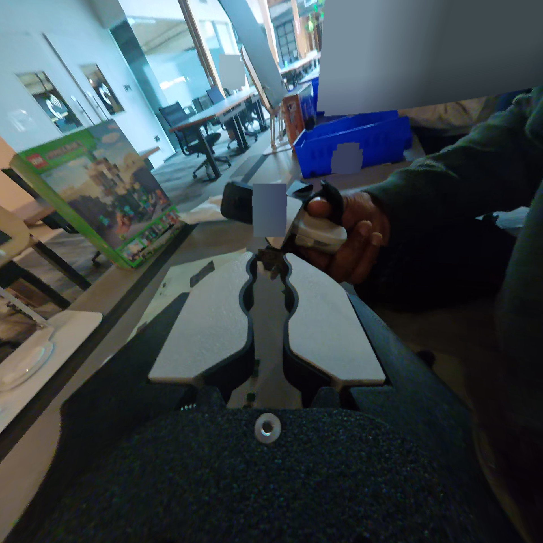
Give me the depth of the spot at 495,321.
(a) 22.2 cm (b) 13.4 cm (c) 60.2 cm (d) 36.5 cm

a

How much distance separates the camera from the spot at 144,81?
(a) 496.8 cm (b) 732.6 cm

a

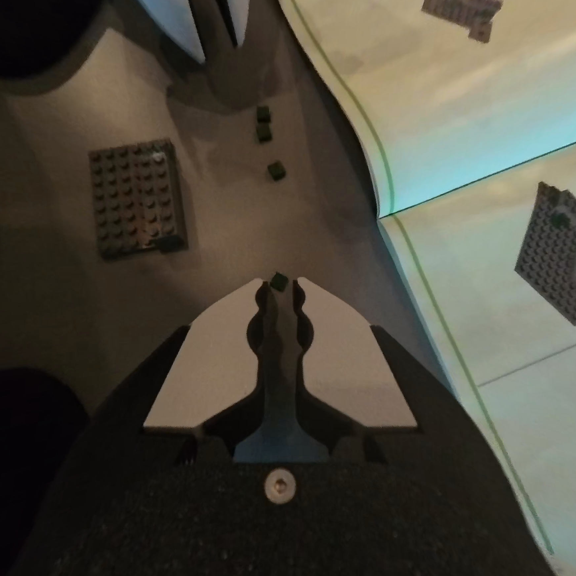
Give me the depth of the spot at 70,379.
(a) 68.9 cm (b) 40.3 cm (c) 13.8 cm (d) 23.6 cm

c

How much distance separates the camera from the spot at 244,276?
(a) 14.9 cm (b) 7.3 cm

a

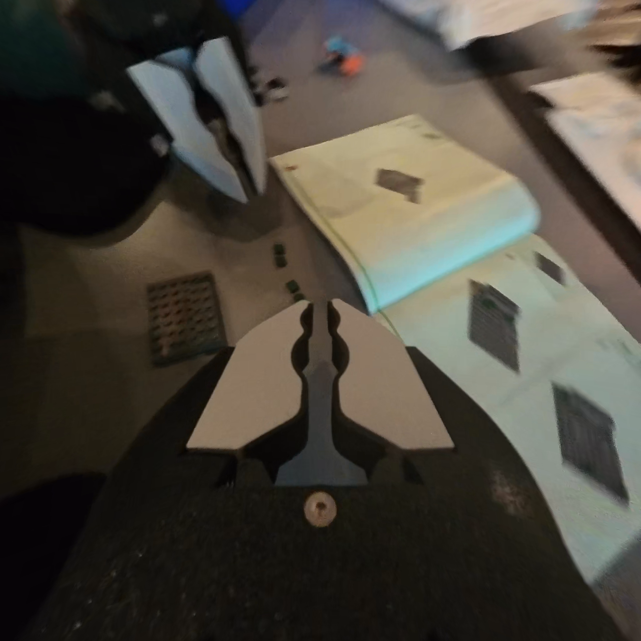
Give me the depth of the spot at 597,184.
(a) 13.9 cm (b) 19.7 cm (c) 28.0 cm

c

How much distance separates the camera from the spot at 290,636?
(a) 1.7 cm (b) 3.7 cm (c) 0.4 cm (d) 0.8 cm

b

